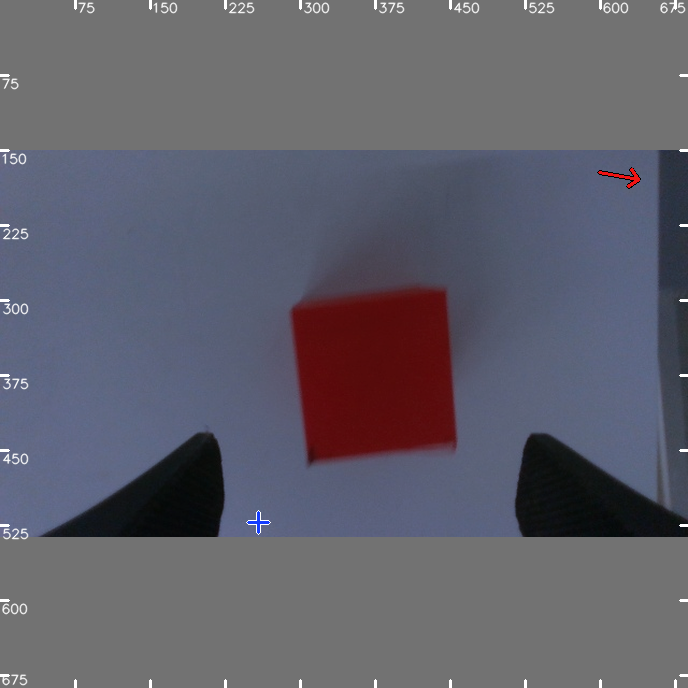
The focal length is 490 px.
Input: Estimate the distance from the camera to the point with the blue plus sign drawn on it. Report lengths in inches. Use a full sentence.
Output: The point with the blue plus sign drawn on it lies at roughly 8.6in from the camera.
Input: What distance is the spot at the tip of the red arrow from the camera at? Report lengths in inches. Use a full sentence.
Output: Looking through the camera, the spot at the tip of the red arrow is about 7.9in away.
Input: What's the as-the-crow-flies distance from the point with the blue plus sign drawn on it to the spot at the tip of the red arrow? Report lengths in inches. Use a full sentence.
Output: A straight line from the point with the blue plus sign drawn on it to the spot at the tip of the red arrow would be 8.6in long.
